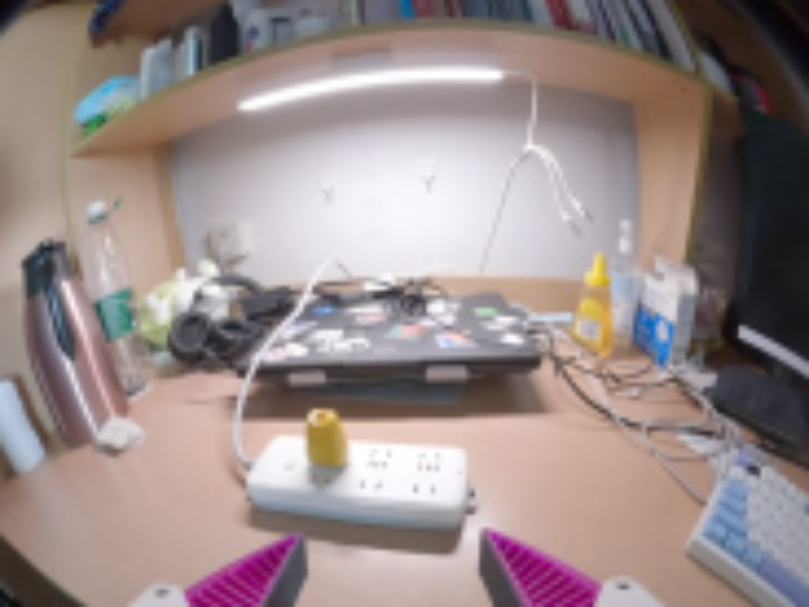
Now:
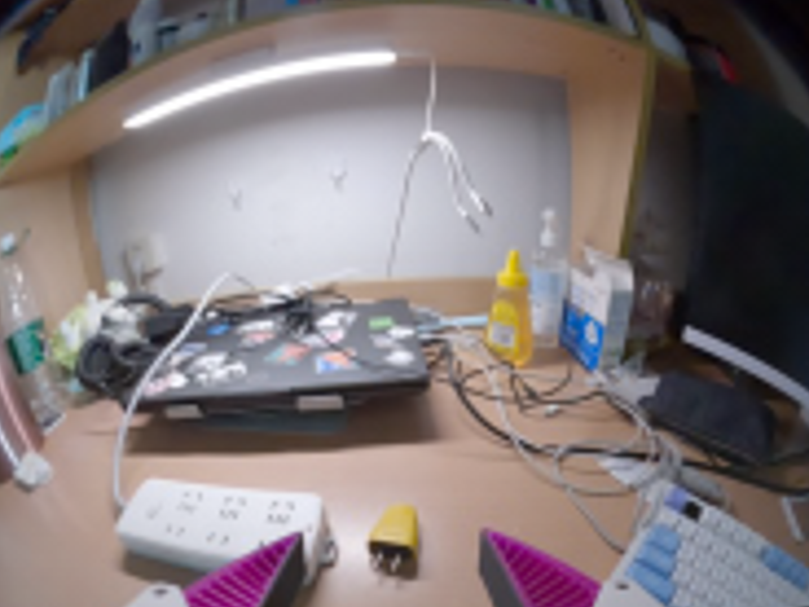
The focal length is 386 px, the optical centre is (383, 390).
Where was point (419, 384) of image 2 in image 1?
[535, 362]
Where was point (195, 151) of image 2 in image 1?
[286, 145]
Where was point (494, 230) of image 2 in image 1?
[569, 238]
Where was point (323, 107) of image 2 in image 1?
[413, 113]
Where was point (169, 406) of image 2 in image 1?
[293, 372]
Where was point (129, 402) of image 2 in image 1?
[247, 368]
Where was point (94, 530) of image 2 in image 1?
[206, 488]
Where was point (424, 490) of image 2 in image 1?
[542, 451]
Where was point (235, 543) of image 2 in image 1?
[389, 488]
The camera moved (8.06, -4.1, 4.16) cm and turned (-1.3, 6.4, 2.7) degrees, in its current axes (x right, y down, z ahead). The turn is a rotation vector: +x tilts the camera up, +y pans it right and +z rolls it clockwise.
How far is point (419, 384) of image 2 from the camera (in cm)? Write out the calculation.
Same point in image 1: (535, 362)
Lens distortion: too large to triangulate
Depth by eye ≈ 37.2 cm
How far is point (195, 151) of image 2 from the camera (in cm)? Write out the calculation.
Same point in image 1: (286, 145)
Lens distortion: too large to triangulate
Depth by eye ≈ 62.2 cm
